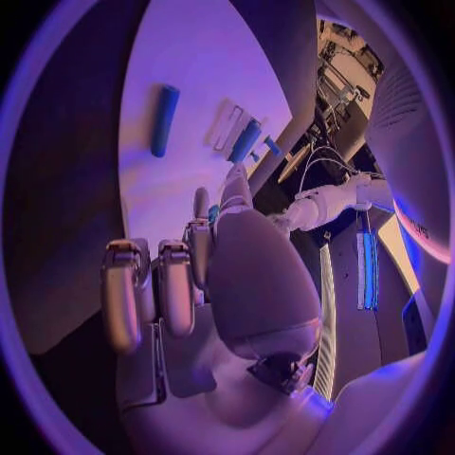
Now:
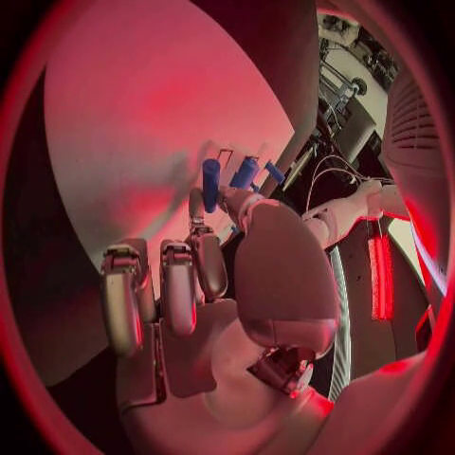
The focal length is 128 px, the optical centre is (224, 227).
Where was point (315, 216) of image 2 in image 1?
[306, 197]
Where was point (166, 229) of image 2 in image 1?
[182, 167]
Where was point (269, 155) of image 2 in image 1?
[270, 131]
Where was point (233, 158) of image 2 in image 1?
[243, 117]
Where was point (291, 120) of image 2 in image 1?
[290, 106]
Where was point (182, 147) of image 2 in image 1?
[211, 96]
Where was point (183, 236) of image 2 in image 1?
[192, 183]
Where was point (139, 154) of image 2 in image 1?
[184, 89]
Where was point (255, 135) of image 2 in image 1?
[259, 106]
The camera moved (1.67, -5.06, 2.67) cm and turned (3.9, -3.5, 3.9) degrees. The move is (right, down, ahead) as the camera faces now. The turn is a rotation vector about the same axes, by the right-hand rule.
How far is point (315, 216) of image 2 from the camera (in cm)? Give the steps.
In image 1: (306, 197)
Lens distortion: too large to triangulate
Depth by eye ~ 33.7 cm
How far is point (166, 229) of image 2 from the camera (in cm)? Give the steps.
In image 1: (182, 167)
Lens distortion: too large to triangulate
Depth by eye ~ 13.4 cm
